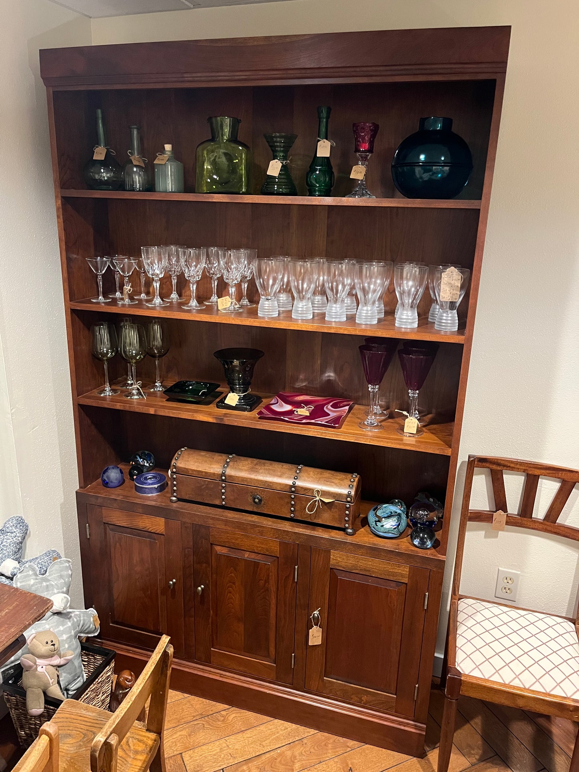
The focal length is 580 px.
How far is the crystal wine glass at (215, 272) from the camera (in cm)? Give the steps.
Opposite edges: (216, 246), (209, 304)
True size: about 19.3 cm
Apparent size = sqrt((216 - 209)^2 + (304 - 246)^2) = 58 px
Distance = focal length * true size / apparent size = 580 * 19.3 / 58 = 193.0 cm
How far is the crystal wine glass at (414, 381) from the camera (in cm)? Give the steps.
Opposite edges: (419, 346), (404, 435)
True size: about 28.4 cm
Apparent size = sqrt((419 - 404)^2 + (435 - 346)^2) = 90 px
Distance = focal length * true size / apparent size = 580 * 28.4 / 90 = 183.0 cm
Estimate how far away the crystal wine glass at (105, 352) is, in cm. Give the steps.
Opposite edges: (104, 322), (105, 396)
True size: about 26.6 cm
Apparent size = sqrt((105 - 104)^2 + (396 - 322)^2) = 74 px
Distance = focal length * true size / apparent size = 580 * 26.6 / 74 = 208.5 cm
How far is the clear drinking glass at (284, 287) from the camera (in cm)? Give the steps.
Opposite edges: (282, 256), (284, 310)
True size: about 17.9 cm
Apparent size = sqrt((284 - 282)^2 + (310 - 256)^2) = 54 px
Distance = focal length * true size / apparent size = 580 * 17.9 / 54 = 192.3 cm
